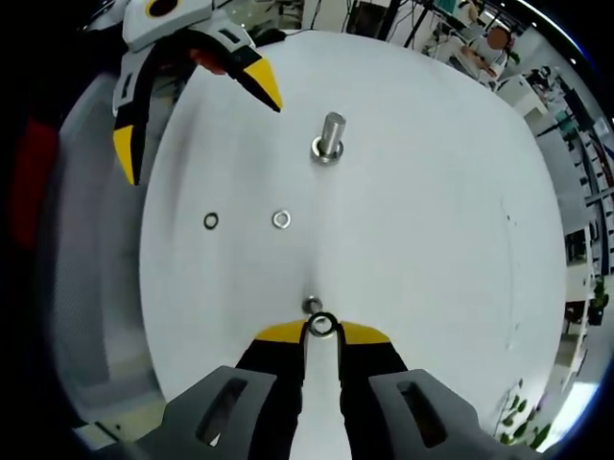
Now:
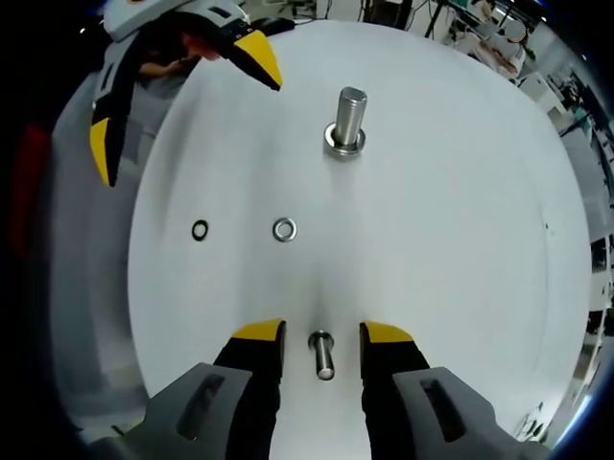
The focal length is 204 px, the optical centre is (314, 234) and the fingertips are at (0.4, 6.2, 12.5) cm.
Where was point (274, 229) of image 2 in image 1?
[272, 219]
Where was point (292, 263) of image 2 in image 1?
[287, 248]
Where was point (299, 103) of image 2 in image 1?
[290, 112]
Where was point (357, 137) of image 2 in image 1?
[337, 148]
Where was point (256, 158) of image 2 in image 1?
[255, 161]
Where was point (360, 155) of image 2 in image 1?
[339, 161]
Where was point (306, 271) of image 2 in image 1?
[299, 256]
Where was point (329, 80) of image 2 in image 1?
[316, 93]
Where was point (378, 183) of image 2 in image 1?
[354, 183]
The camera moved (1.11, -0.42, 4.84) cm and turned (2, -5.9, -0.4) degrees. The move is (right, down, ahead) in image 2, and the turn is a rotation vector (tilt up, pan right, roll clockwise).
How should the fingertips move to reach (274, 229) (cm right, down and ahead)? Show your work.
In image 1: (272, 219)
Lens distortion: small
Corrected for the turn = (272, 219) rotated by (-2, 5.9, 0.4) degrees = (294, 226)
Disparity in x = 294 - 274 = 20 px
Pixels from centre = 294 - 314 = -20 px
Depth = (focal length * move right - pixels from centre * move ahead) / disparity = (204 * 1.11 - (-20) * 4.84) / 20 = (226.44 - (-96.8)) / 20 = 323.24 / 20 = 16.2 cm
Right of the camera = (x - centre x) * depth / focal length = (274 - 314) * 16.2 / 204 = -3.2 cm
Down from the camera = (y - centre y) * depth / focal length = (229 - 234) * 16.2 / 204 = -0.4 cm
From the fingertips = (right, down, depth) - fingertips = (-3.2, -0.4, 16.2) - (0.4, 6.2, 12.5) = (-3.6, -6.6, 3.7) cm
Is that point where the fingertips would close? no
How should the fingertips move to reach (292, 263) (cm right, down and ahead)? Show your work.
In image 1: (287, 248)
Lens distortion: small
Corrected for the turn = (287, 248) rotated by (-2, 5.9, 0.4) degrees = (308, 255)
Disparity in x = 308 - 292 = 16 px
Pixels from centre = 308 - 314 = -6 px
Depth = (focal length * move right - pixels from centre * move ahead) / disparity = (204 * 1.11 - (-6) * 4.84) / 16 = (226.44 - (-29.04)) / 16 = 255.48 / 16 = 16.0 cm
Right of the camera = (x - centre x) * depth / focal length = (292 - 314) * 16.0 / 204 = -1.7 cm
Down from the camera = (y - centre y) * depth / focal length = (263 - 234) * 16.0 / 204 = 2.3 cm
From the fingertips = (right, down, depth) - fingertips = (-1.7, 2.3, 16.0) - (0.4, 6.2, 12.5) = (-2.1, -3.9, 3.5) cm
Is that point where the fingertips would close? no
